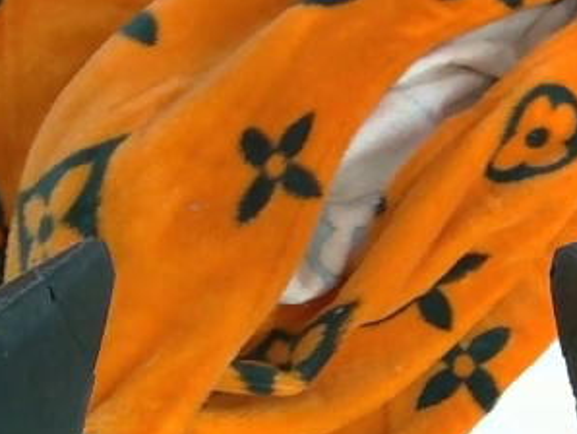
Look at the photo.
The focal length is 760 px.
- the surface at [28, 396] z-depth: 4.5 in.
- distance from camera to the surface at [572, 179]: 13.0 in.
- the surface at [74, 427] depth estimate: 5.3 in.
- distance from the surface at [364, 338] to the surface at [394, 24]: 5.7 in.
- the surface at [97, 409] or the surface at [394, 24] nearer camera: The surface at [97, 409].
